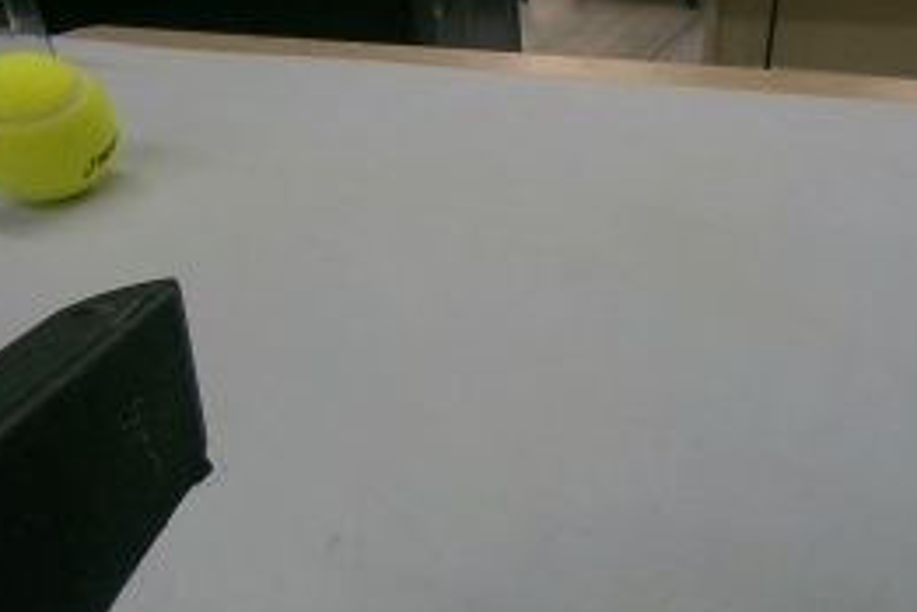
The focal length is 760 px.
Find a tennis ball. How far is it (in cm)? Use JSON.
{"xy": [29, 117], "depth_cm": 32.1}
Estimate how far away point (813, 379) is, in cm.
21.6
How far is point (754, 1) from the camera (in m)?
1.477
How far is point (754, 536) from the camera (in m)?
0.174
